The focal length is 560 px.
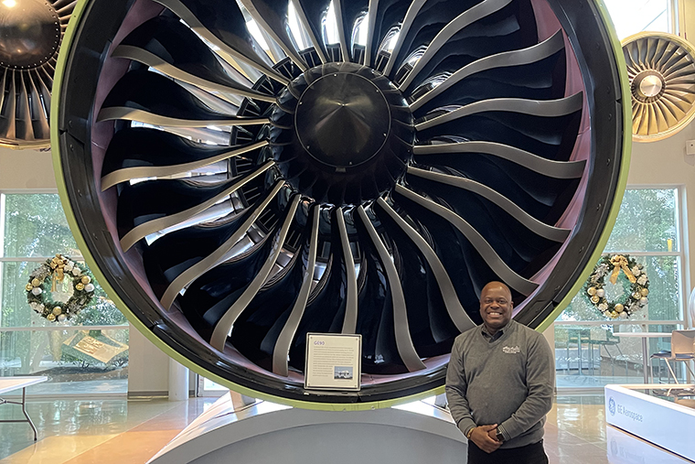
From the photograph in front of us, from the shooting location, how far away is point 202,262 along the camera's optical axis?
1940 mm

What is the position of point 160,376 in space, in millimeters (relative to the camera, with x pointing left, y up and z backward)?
(2929, -2263, -8805)

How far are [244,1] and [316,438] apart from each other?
166cm

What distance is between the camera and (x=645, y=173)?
9.43 meters

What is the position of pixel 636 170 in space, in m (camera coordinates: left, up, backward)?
(-4.84, 1.03, -9.43)

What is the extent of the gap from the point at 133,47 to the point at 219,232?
75 centimetres

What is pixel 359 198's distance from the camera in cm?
228

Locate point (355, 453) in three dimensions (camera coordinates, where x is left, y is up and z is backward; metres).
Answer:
(-0.03, -0.87, -2.21)

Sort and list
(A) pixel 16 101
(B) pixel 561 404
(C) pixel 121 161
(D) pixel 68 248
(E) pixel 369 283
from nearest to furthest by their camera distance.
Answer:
(C) pixel 121 161
(E) pixel 369 283
(A) pixel 16 101
(B) pixel 561 404
(D) pixel 68 248

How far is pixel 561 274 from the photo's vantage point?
1.76 metres

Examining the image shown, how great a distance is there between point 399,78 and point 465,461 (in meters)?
1.56

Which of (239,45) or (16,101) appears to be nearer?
(239,45)

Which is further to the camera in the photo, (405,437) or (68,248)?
(68,248)

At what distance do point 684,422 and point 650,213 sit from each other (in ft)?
18.8

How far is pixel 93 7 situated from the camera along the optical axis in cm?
168

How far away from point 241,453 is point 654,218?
9481 millimetres

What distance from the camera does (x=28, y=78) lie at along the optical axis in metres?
2.93

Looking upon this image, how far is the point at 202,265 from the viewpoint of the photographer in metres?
1.93

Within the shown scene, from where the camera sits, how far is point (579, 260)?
5.64 feet

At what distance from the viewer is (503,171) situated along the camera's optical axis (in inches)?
89.0

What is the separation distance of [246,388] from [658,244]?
32.0ft

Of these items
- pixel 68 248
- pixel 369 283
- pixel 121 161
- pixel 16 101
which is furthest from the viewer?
pixel 68 248

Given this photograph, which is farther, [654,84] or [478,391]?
[654,84]
